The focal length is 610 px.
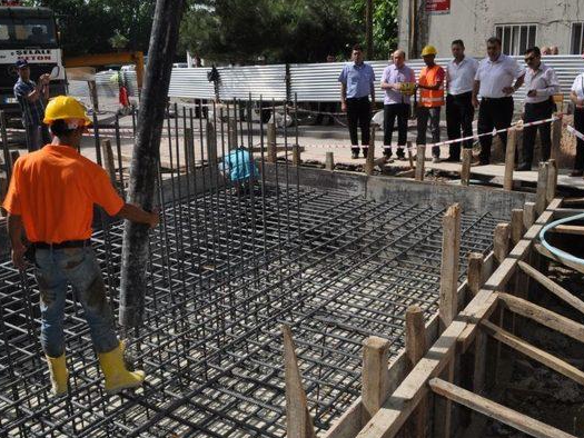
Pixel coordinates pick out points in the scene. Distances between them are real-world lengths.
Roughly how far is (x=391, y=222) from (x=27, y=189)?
4538 mm

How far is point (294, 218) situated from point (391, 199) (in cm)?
130

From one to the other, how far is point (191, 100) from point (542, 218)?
557 inches

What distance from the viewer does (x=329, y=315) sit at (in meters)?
4.84

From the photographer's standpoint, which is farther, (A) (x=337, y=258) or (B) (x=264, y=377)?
(A) (x=337, y=258)

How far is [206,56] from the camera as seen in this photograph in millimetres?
17400

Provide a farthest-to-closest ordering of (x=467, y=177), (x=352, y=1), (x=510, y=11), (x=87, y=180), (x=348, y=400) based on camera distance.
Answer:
(x=352, y=1) > (x=510, y=11) > (x=467, y=177) > (x=348, y=400) > (x=87, y=180)

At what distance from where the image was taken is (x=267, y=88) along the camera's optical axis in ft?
50.2

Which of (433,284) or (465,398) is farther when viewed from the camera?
(433,284)

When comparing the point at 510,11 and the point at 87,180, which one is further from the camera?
the point at 510,11

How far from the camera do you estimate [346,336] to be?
472 cm

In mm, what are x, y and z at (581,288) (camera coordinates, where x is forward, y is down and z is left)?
(7122, 801, -3334)

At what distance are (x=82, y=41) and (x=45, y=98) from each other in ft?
90.9

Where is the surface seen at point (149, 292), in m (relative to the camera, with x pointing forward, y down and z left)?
(5.26, 0.64, 1.23)

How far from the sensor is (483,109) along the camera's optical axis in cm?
731

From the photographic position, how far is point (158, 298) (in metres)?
5.01

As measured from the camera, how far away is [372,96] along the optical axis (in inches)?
324

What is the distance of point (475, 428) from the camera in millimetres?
4745

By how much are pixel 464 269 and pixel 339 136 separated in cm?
692

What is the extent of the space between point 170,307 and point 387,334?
1.64 m

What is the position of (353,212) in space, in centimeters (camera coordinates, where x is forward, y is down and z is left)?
(705, -7, -70)

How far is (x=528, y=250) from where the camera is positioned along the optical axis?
5555 mm

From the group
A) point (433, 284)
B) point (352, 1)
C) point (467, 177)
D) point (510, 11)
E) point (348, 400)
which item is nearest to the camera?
point (348, 400)
